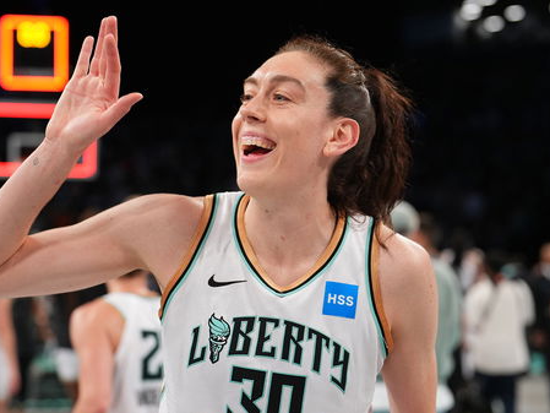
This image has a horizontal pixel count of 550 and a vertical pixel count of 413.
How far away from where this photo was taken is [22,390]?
11.1 metres

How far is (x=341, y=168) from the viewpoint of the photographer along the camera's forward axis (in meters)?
2.62

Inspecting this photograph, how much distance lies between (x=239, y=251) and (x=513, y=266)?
794 cm

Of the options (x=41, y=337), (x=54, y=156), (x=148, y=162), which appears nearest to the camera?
(x=54, y=156)

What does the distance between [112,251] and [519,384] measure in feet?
39.3

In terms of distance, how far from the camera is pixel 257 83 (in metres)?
2.41

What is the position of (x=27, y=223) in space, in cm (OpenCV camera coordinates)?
(-52, 4, 220)

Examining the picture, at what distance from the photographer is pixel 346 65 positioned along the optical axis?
2.55 m

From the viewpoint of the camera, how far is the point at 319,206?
2513 millimetres

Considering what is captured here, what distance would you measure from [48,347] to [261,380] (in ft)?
33.2

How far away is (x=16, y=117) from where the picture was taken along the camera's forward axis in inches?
309

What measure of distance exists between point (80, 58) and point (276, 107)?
1.47 feet

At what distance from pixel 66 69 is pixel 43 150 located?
5623mm

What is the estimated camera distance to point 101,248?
235cm

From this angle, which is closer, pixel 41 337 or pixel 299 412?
pixel 299 412

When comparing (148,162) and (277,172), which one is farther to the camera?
(148,162)

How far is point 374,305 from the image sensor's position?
236 centimetres

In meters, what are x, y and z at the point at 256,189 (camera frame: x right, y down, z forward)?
(-0.04, -0.04, 2.35)

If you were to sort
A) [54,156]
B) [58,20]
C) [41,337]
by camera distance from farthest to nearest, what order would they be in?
[41,337] > [58,20] > [54,156]

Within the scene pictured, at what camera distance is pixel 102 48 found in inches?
91.8

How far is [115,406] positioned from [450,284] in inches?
92.5

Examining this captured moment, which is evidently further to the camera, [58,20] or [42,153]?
[58,20]

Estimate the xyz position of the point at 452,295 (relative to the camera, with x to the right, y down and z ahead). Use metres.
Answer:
(0.99, 0.50, 5.84)
